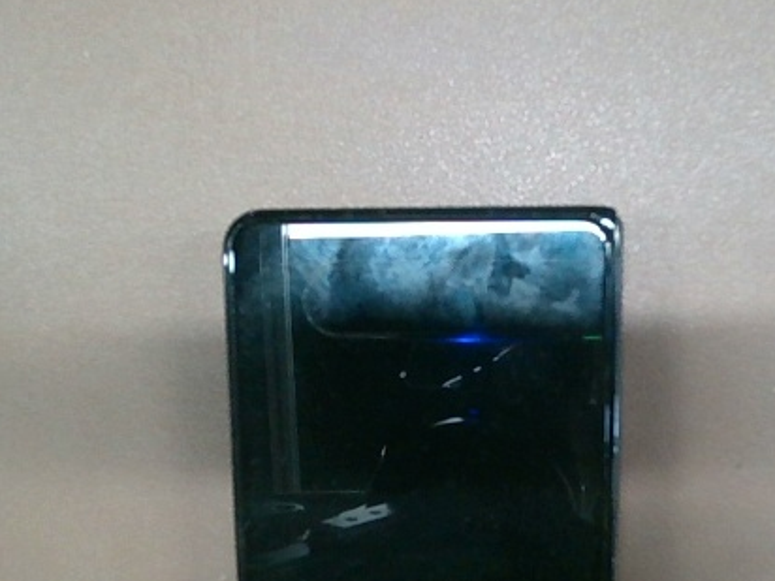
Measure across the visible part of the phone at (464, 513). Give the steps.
Real size ≈ 6.6 cm
Endpoints: (235, 516), (613, 512)
Size in pixels = √((613 - 235)² + (516 - 512)²) = 378 px
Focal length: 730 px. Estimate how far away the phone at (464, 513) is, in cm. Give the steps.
Depth = focal length × real size / size in pixels = 730 × 6.6 / 378 = 12.7 cm
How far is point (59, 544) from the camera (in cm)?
15.6
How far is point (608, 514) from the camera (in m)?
0.126
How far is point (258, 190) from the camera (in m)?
0.143
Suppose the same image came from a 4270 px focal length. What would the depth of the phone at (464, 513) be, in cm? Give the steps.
Depth = focal length × real size / size in pixels = 4270 × 6.6 / 378 = 74.6 cm
